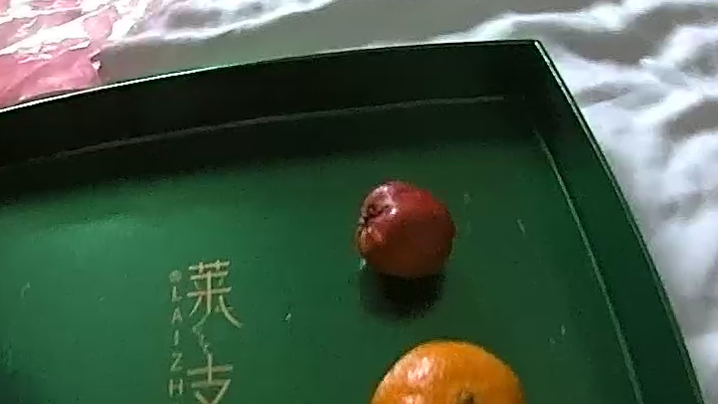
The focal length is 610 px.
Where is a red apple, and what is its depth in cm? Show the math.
Position in the image: (407, 230)
Endpoints: (359, 218), (452, 244)
Size in pixels = sqrt((452 - 359)^2 + (244 - 218)^2) = 97 px
True size ≈ 3.2 cm
Distance from the camera = focal length * true size / size in pixels = 610 * 3.2 / 97 = 20.1 cm
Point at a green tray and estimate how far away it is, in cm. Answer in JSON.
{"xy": [37, 252], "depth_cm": 23.8}
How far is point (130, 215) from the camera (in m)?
0.241
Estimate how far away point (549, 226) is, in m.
0.216
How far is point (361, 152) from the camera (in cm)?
24.5
